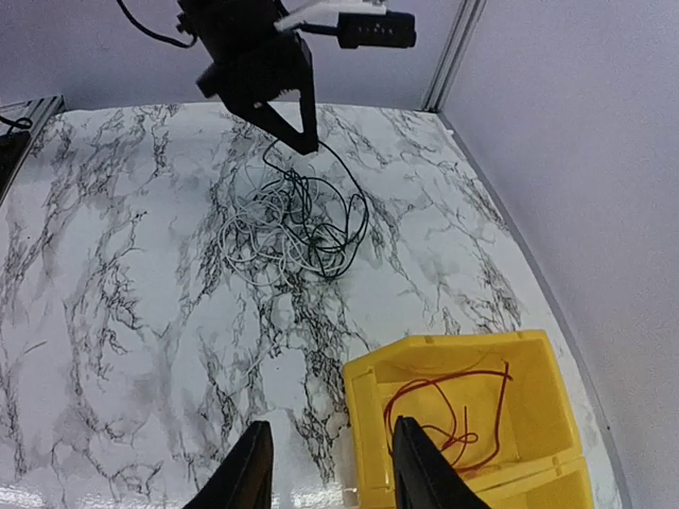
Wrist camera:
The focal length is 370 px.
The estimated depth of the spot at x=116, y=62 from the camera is 0.50 meters.
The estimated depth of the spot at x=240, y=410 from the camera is 0.28 meters.
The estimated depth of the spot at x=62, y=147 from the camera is 0.43 meters.
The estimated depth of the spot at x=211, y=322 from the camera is 0.32 meters.
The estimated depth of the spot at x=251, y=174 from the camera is 0.45 meters.
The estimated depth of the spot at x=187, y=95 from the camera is 0.59 meters.
